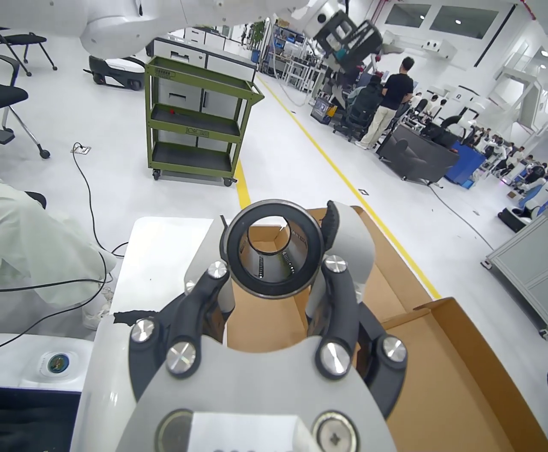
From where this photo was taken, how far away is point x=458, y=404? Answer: About 28.6 centimeters from the camera.
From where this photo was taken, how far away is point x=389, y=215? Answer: About 228.8 centimeters from the camera.
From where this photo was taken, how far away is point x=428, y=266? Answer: About 184.1 centimeters from the camera.
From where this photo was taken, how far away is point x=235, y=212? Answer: About 155.6 centimeters from the camera.
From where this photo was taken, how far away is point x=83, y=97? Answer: About 209.5 centimeters from the camera.
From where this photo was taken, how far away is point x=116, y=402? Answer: About 30.4 centimeters from the camera.
